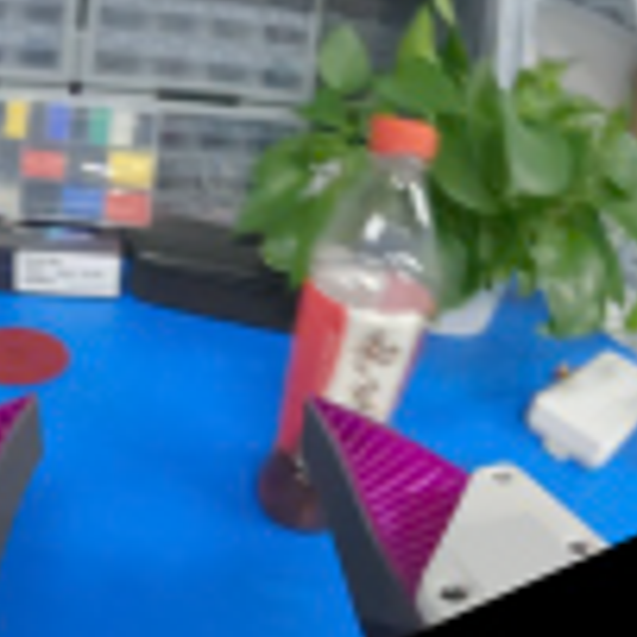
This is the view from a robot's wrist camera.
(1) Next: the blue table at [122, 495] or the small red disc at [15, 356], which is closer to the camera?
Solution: the blue table
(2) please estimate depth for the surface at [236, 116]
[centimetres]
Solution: around 61.6 centimetres
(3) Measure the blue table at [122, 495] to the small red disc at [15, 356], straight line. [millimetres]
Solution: around 177 millimetres
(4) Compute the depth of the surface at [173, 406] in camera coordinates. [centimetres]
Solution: around 39.5 centimetres
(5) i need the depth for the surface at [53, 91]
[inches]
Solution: around 20.6 inches
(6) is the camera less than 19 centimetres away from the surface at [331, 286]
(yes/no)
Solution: no
